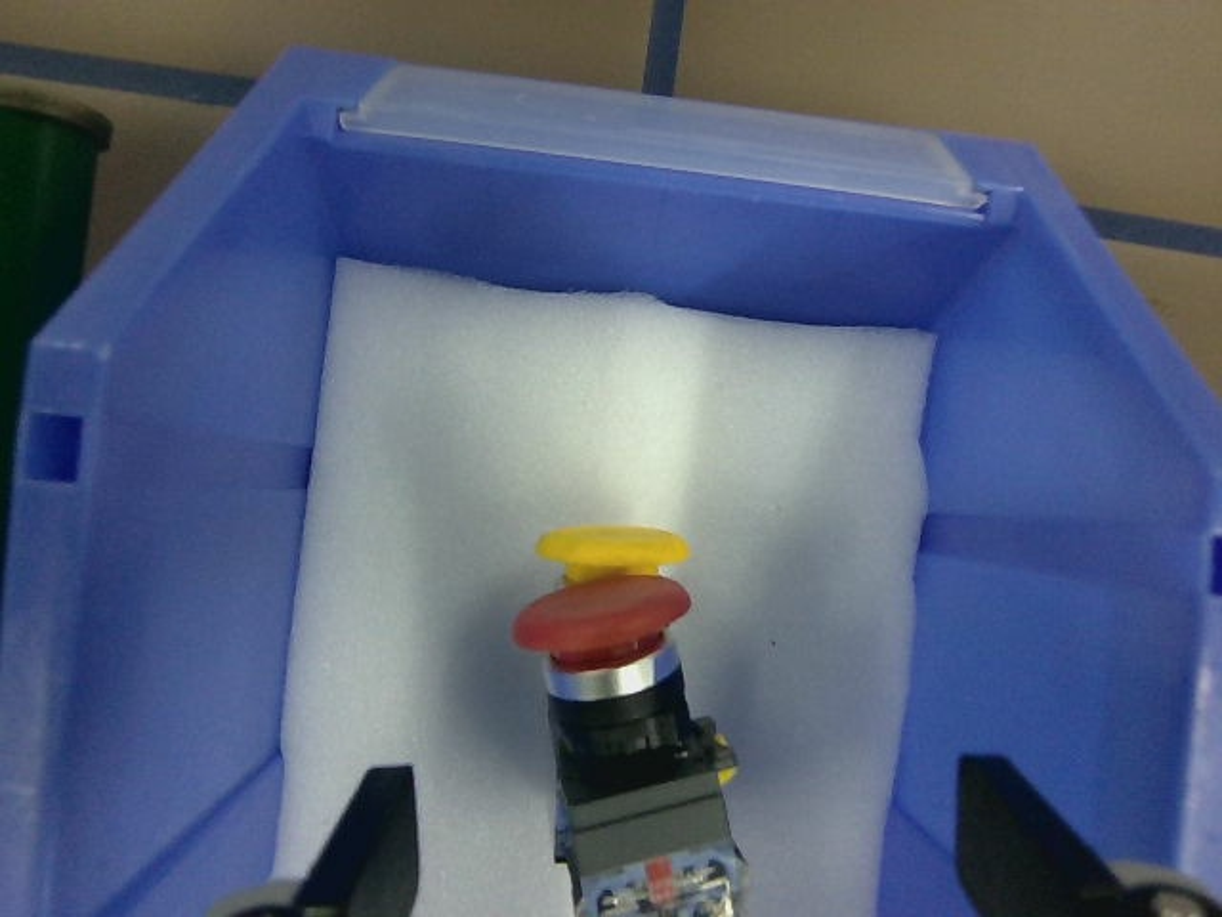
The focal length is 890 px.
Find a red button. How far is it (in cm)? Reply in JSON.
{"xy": [604, 621], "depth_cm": 19.0}
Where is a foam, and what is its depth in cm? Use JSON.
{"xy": [489, 415], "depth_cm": 24.6}
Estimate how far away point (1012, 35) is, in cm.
29.0
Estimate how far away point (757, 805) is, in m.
0.249
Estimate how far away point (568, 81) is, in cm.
28.3
